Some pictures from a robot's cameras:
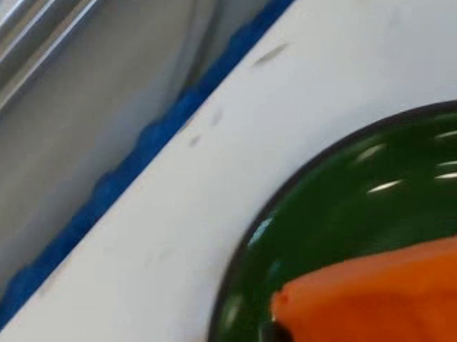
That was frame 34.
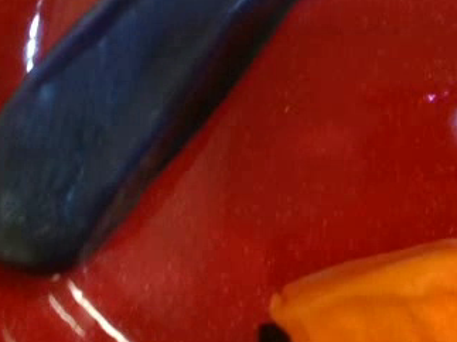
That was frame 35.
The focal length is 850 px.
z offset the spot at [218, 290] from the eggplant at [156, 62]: 0.04 meters
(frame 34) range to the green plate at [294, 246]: 0.38 meters
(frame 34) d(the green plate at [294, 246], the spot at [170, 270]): 0.07 meters
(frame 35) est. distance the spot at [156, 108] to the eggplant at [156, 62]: 0.01 meters
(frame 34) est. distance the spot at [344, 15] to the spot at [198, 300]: 0.15 meters
